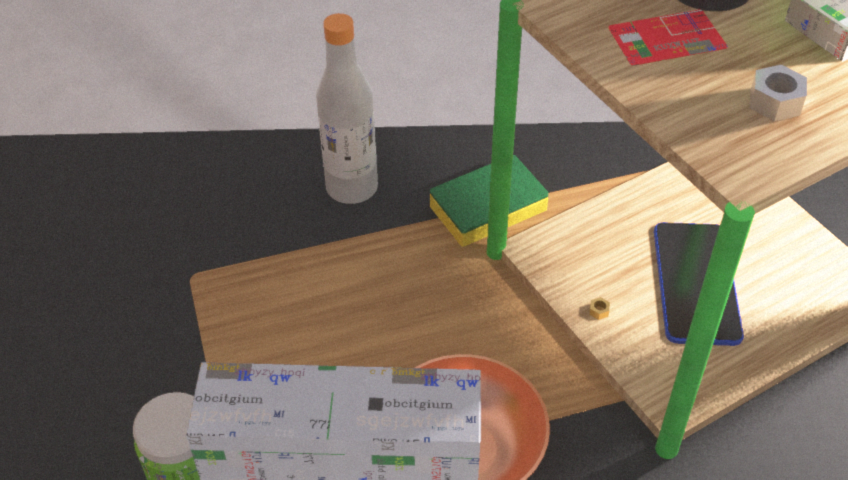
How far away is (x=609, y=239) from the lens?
1179 mm

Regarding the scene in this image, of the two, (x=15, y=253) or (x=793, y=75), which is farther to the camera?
(x=15, y=253)

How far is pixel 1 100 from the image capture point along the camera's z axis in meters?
2.453

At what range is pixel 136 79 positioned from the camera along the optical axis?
249.7 centimetres

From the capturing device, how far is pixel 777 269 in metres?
1.149

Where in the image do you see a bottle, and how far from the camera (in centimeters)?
(346,117), 113.9 centimeters

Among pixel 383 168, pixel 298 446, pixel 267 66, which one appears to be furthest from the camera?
pixel 267 66

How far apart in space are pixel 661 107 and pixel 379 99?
1633 mm

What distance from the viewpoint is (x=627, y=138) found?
130.4 cm

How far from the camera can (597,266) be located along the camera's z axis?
115.4cm

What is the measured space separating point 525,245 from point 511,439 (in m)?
0.238

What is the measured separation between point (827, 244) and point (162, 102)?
1.661 m

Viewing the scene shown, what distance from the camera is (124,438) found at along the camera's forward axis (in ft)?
3.402

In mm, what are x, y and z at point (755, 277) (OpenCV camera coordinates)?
(348, 39, 1142)

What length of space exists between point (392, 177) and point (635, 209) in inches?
11.01

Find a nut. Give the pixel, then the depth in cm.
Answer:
(602, 304), 111.4 cm

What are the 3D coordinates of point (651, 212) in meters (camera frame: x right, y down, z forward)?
(0.252, -0.030, 1.205)

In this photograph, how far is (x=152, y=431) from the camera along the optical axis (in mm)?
871
